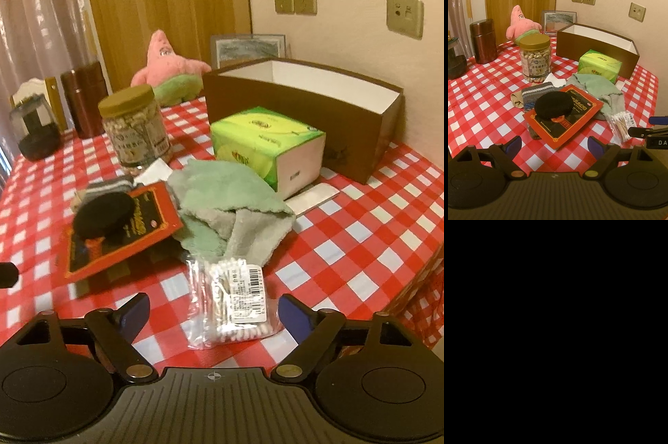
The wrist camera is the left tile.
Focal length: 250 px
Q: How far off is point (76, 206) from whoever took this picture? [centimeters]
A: Somewhere near 35.4 cm.
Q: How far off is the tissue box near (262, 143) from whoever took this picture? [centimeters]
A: Somewhere near 28.5 cm.
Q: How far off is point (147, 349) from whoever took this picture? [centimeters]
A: Somewhere near 20.7 cm.
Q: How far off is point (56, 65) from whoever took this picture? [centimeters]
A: Somewhere near 104.2 cm.
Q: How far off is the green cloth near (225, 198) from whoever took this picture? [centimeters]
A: Somewhere near 28.0 cm.
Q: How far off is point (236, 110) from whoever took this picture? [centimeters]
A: Somewhere near 44.1 cm.
